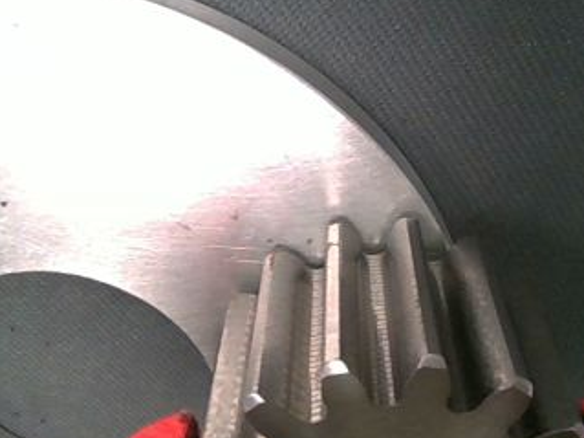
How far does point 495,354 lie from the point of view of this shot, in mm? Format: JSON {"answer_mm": 76}
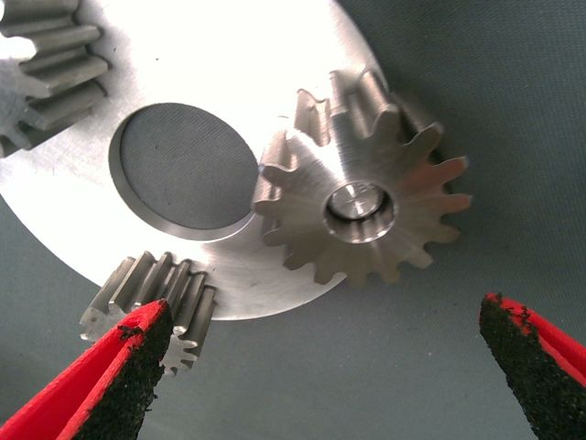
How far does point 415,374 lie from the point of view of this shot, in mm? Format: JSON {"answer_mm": 180}
